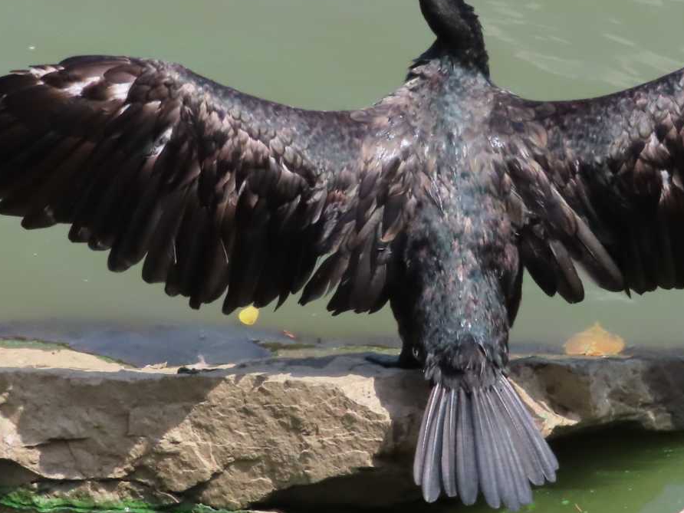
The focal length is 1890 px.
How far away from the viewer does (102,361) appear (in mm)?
6322

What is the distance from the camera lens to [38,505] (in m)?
5.59

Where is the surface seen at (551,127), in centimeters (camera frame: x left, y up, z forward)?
(-68, 42, 616)

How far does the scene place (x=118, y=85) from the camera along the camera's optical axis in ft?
19.2

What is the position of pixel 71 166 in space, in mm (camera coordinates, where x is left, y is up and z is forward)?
(839, 279, 5852)

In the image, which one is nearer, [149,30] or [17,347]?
[17,347]

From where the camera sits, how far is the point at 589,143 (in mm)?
6106

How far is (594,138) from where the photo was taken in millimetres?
6103

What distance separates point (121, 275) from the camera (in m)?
7.32

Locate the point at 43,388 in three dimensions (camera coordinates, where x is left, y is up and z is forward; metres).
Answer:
(0.88, -0.39, 5.53)

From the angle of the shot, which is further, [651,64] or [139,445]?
[651,64]

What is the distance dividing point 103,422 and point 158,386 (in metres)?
0.19

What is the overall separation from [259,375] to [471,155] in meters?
1.08

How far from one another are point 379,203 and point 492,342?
0.62 meters

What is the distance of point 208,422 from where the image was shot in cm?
551

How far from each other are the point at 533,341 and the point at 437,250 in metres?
1.25

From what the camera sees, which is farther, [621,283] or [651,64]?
[651,64]

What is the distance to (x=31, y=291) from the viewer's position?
7164 millimetres

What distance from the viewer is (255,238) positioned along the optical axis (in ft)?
19.7

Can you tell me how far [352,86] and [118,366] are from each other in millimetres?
2176

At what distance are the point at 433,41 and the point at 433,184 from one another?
76.0 inches
